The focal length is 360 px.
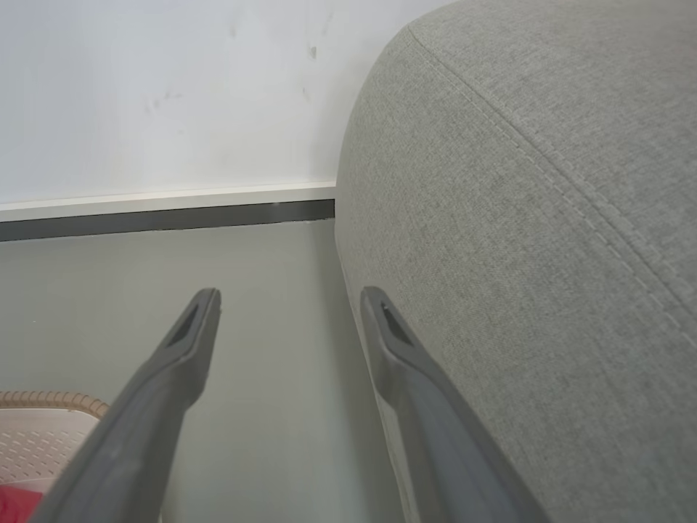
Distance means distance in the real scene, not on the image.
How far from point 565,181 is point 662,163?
27mm

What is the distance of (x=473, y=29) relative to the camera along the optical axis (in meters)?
0.218

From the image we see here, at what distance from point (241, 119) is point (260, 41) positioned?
3.74 inches

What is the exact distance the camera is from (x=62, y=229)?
507 millimetres

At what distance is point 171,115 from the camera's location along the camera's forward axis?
41.5cm

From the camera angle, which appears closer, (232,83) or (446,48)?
(446,48)

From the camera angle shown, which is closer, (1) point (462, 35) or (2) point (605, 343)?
(2) point (605, 343)

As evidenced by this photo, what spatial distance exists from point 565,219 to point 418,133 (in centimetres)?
10.6

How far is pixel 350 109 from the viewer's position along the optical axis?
0.460 meters

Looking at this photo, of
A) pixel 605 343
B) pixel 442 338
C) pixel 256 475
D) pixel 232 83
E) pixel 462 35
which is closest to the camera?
pixel 605 343

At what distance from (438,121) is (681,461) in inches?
6.63

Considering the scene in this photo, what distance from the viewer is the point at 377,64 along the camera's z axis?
0.283 m

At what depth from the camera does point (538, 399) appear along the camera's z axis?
0.415ft

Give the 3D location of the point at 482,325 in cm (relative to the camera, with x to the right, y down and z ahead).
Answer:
(5.4, 2.6, 15.2)

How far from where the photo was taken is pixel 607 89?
0.496 ft

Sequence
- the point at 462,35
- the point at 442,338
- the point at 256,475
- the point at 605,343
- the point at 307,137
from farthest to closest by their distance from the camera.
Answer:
the point at 307,137 > the point at 256,475 > the point at 462,35 > the point at 442,338 > the point at 605,343

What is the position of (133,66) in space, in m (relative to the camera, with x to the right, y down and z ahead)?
(-0.244, -0.223, 0.366)

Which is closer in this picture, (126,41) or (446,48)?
(446,48)

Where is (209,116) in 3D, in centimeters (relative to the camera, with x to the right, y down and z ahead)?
(-17.8, -18.5, 42.7)

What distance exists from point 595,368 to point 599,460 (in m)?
0.026

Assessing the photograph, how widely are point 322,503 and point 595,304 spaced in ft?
1.039

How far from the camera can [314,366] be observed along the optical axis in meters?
0.416

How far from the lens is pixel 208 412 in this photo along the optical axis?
0.370 meters
